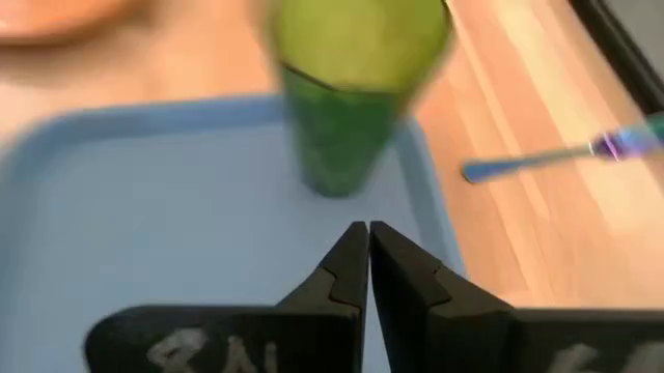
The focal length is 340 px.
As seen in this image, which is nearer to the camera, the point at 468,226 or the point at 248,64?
the point at 468,226

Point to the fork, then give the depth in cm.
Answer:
[540,155], 31.8 cm

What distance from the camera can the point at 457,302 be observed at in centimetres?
6.0

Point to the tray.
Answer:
(156, 207)

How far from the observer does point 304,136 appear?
0.663 ft

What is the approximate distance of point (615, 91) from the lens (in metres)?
0.355

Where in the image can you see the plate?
(43, 16)

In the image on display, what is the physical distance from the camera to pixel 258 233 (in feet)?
0.890

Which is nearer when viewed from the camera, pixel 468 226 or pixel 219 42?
pixel 468 226

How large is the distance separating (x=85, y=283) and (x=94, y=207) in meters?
0.060

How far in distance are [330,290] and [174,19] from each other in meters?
0.394

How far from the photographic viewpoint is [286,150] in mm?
301

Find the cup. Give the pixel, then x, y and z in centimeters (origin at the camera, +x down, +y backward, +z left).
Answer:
[348, 114], at (-3.5, -16.3, -0.9)

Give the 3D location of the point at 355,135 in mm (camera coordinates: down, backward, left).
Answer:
(-28, -183, -13)

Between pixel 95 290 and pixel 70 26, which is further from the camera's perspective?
pixel 70 26

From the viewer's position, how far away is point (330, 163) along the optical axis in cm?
22.1

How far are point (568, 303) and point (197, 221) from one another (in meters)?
0.302

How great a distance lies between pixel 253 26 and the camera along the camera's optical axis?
363 millimetres

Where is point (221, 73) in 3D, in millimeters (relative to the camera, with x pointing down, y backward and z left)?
(-113, -335, 108)

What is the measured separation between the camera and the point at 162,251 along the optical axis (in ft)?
0.857

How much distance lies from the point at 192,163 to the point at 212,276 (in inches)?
3.95
